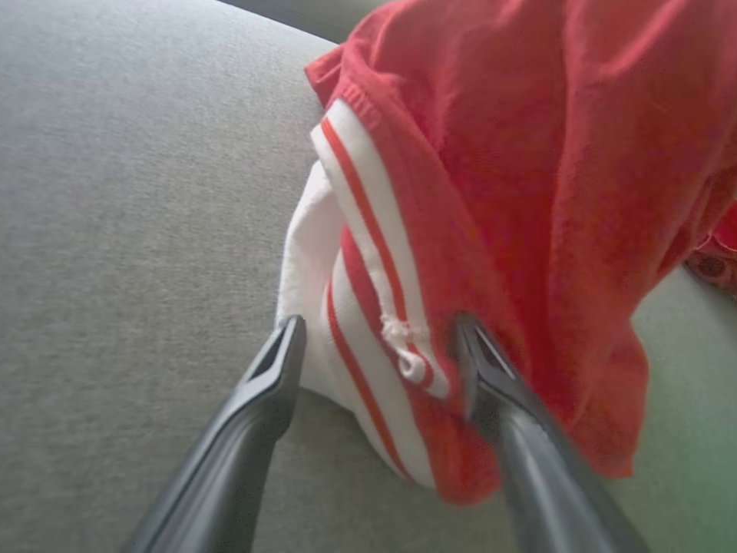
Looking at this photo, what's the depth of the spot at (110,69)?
About 159 millimetres.
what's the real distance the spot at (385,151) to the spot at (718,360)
About 332 millimetres.
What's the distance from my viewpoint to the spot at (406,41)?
About 120 millimetres.
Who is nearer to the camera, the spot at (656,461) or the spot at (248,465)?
The spot at (248,465).
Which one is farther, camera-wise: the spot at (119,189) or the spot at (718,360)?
The spot at (718,360).
